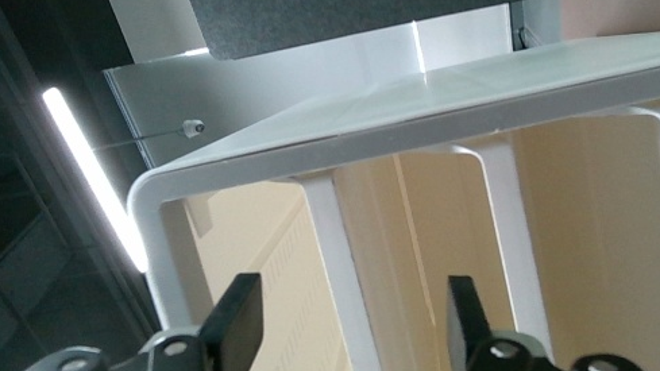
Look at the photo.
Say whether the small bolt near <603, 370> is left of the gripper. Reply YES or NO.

NO.

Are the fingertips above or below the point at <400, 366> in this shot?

Above.

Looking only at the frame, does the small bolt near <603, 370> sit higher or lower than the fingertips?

Lower.

